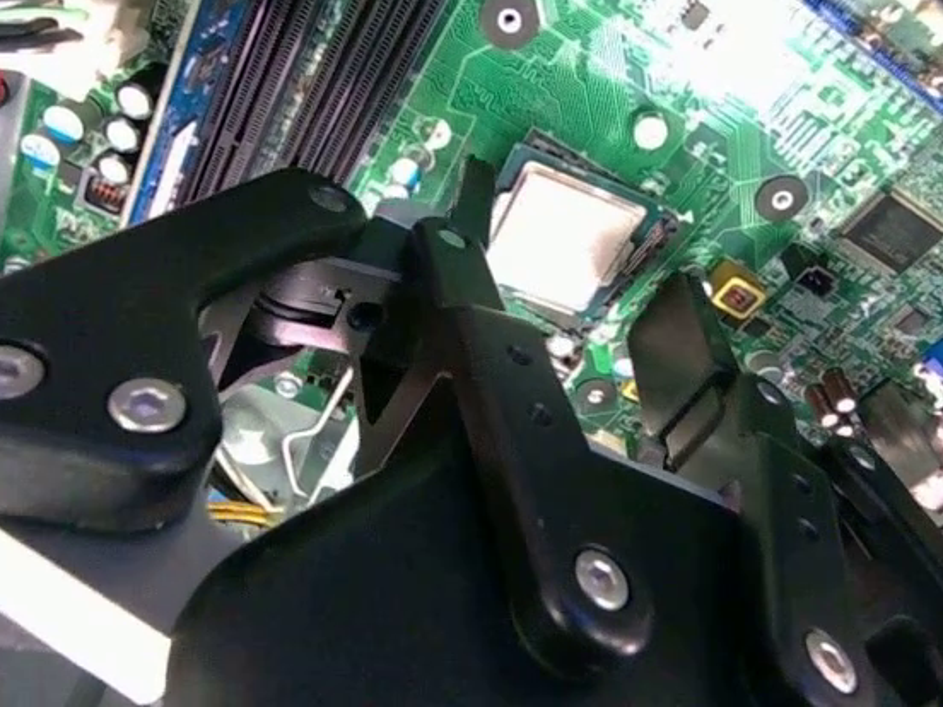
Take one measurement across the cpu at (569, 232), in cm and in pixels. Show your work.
Actual size ≈ 3.8 cm
Edges: (527, 303), (604, 174)
Size in the image = sqrt((604 - 527)^2 + (303 - 174)^2) = 150 px
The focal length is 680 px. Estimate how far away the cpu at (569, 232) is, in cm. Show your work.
Depth = focal length * actual size / size in the image = 680 * 3.8 / 150 = 17.2 cm
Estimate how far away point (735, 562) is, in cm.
8.2
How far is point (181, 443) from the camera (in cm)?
6.2
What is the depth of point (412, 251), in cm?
11.0
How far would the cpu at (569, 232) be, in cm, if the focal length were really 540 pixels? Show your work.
Depth = focal length * actual size / size in the image = 540 * 3.8 / 150 = 13.7 cm
